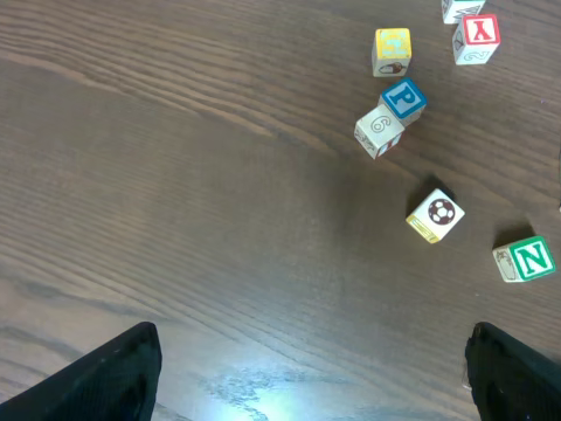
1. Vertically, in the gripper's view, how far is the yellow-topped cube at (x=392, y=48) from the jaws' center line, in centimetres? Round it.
5 cm up.
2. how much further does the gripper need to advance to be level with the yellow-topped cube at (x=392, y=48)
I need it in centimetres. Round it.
29 cm.
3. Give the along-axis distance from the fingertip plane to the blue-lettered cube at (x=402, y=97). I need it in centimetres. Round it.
26 cm.
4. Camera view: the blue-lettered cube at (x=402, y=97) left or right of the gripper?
Right.
